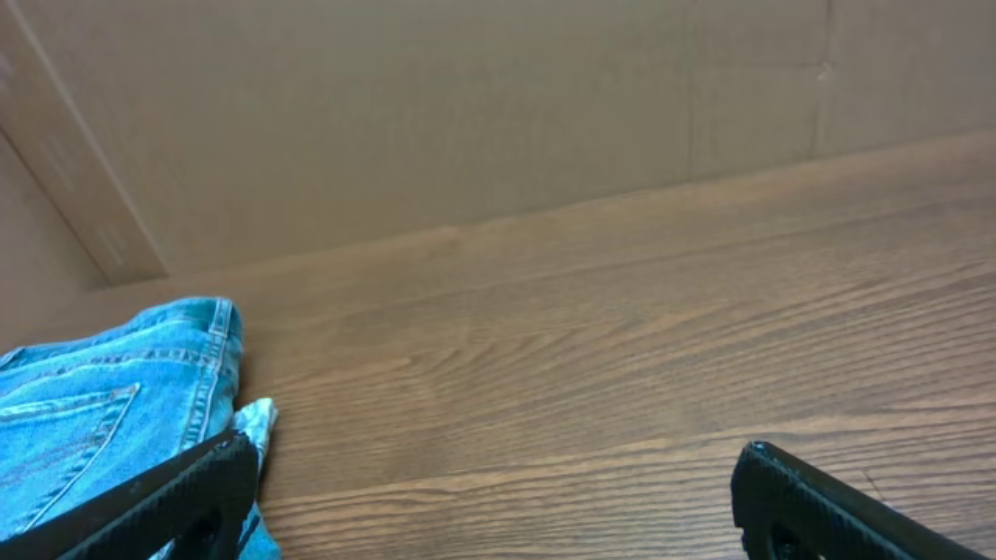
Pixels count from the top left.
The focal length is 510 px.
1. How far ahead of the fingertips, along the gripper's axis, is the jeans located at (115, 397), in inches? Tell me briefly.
Estimated 6.7 in.
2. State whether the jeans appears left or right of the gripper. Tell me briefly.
The jeans? left.
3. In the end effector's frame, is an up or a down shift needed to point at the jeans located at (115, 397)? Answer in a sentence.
You'd move down.
